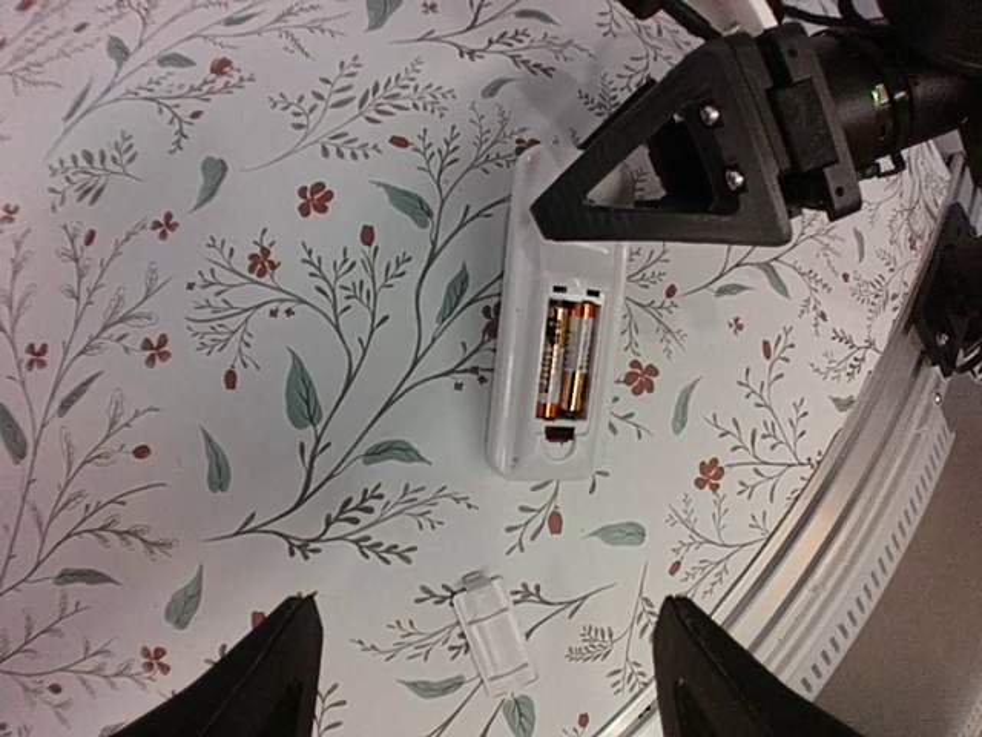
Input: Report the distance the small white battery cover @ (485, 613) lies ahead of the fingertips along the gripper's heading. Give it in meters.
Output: 0.080
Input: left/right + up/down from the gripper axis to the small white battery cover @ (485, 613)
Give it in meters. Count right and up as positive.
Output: [-0.001, -0.097]
